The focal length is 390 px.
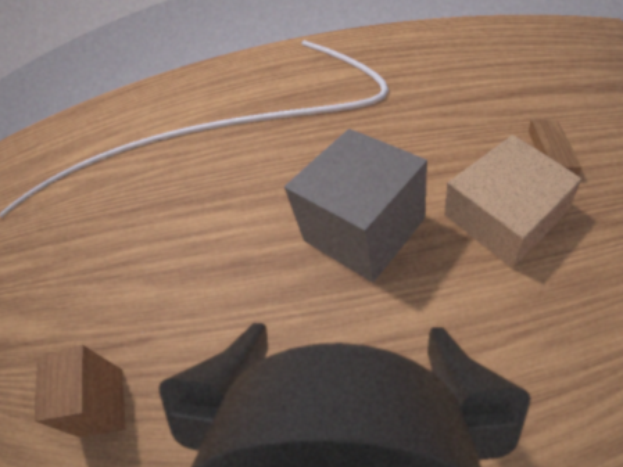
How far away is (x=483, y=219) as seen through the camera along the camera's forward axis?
0.215 meters

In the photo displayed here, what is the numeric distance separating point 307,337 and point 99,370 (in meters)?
0.129

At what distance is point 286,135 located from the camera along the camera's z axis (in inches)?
13.27

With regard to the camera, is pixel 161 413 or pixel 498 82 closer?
pixel 161 413

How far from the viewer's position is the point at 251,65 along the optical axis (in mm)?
438

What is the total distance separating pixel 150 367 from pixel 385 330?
0.148 meters

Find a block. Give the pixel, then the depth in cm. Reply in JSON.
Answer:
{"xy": [360, 201], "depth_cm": 20.3}

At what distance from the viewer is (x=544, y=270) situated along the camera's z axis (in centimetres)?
21.0

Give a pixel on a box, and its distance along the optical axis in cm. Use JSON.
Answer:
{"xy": [511, 198], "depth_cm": 20.9}

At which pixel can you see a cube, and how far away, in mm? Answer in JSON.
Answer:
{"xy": [79, 392], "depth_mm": 180}

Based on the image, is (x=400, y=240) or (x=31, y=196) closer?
(x=400, y=240)

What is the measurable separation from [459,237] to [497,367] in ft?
0.290

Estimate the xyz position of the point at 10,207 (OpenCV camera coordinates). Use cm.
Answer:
(-36.2, -3.0, 37.7)

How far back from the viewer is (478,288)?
0.703 feet

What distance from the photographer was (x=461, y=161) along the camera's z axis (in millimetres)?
278

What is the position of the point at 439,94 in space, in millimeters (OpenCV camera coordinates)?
(115, -129, 334)

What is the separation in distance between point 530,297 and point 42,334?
0.354m

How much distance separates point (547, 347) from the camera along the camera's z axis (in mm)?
182

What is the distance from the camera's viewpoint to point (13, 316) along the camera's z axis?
0.918ft
